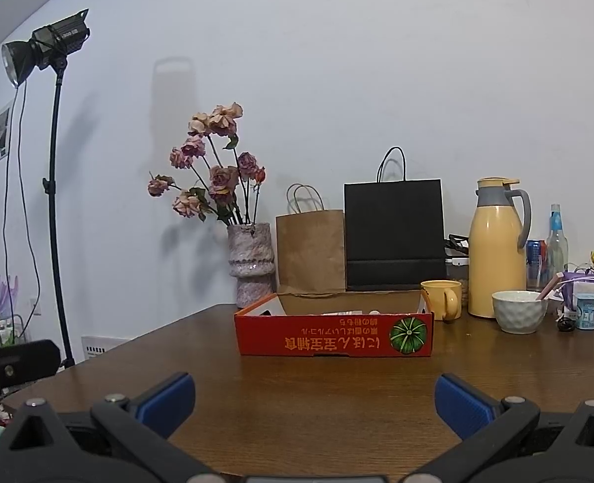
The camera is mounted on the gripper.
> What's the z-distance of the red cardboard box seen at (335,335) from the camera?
It's 56.3 cm away.
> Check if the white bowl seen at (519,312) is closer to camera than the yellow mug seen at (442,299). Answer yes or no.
Yes
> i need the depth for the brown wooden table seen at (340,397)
It's 41.5 cm away.
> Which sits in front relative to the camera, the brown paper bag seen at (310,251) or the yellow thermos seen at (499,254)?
Closer: the yellow thermos
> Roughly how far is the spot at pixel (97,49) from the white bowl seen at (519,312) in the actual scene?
Just about 184.5 cm.
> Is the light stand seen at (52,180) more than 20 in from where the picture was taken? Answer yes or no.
Yes
